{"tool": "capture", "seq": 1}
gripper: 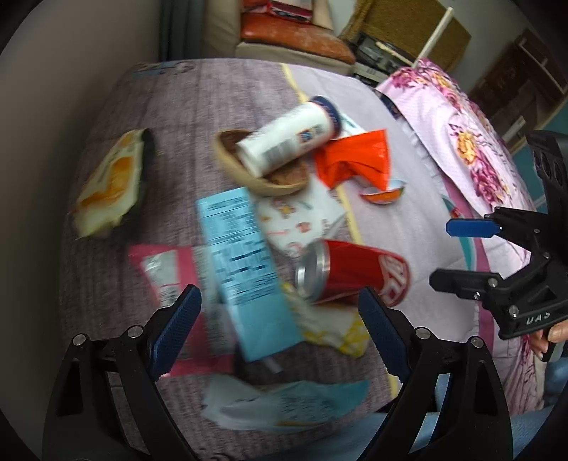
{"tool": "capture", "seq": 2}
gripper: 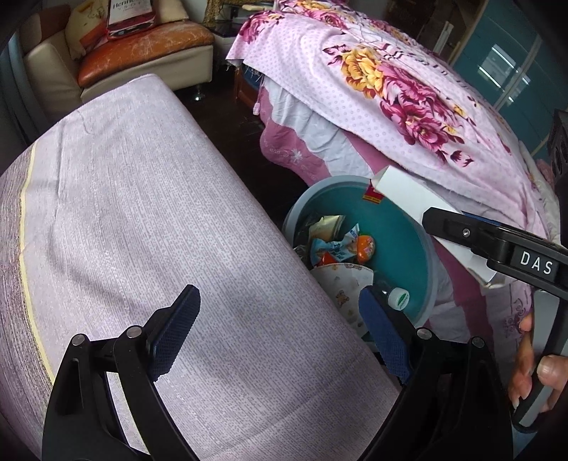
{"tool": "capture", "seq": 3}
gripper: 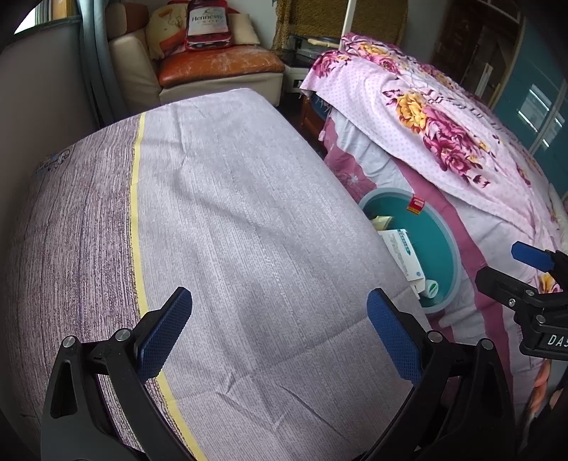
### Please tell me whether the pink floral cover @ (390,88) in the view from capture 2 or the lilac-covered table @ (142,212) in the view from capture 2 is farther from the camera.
The pink floral cover

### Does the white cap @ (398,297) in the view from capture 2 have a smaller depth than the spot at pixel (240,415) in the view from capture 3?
Nope

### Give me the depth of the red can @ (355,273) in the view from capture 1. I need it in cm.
About 15.5 cm

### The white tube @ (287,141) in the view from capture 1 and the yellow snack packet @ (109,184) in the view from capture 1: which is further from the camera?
The white tube

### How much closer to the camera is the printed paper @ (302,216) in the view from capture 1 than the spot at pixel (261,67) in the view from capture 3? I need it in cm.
62.6 cm

